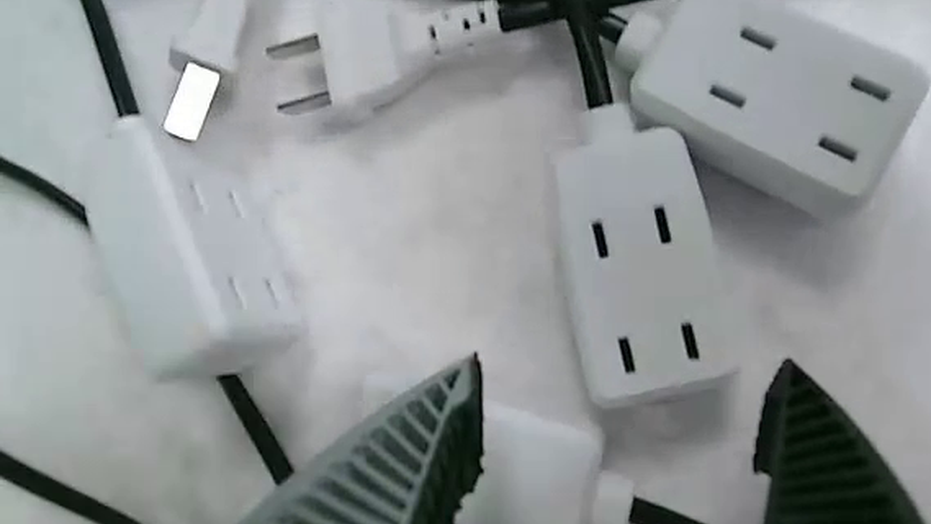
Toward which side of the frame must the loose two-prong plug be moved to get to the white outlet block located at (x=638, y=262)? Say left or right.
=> Right
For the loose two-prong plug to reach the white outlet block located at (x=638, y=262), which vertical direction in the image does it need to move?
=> Down
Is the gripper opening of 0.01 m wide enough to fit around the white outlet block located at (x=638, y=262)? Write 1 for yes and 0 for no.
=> 0
